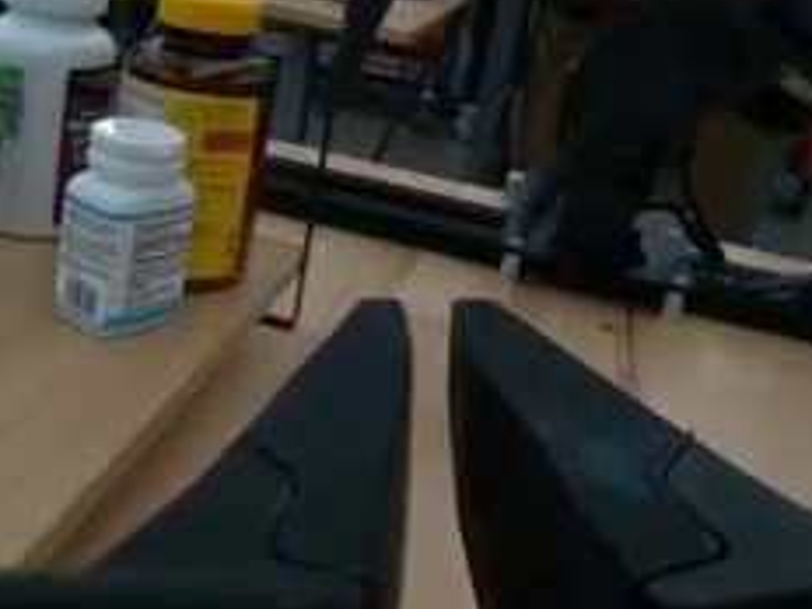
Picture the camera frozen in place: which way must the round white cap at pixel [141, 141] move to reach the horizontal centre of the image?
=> right
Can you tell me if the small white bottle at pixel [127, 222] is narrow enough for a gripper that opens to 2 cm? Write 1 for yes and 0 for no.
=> 0
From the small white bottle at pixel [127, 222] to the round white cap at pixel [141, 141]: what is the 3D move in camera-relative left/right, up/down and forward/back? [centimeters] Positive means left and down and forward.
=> -0.6, -3.2, 0.0
